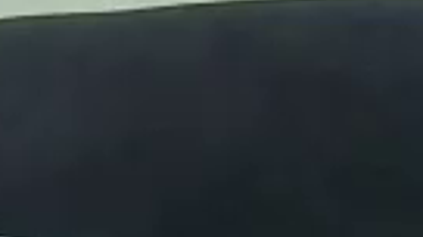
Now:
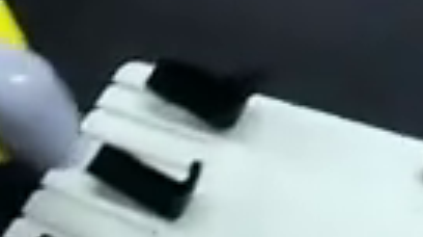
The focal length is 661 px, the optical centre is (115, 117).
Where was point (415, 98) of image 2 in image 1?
[133, 206]
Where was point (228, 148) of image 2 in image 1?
out of view
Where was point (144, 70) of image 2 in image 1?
out of view
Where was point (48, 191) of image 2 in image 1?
out of view
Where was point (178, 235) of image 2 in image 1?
out of view
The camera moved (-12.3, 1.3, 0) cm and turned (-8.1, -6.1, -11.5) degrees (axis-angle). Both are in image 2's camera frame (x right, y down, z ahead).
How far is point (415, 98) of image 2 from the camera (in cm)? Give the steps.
In image 1: (133, 206)
Lens distortion: too large to triangulate
Estimated depth ≈ 33.3 cm
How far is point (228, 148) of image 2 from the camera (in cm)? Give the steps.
In image 1: out of view, so can't triangulate
Estimated depth ≈ 34.5 cm
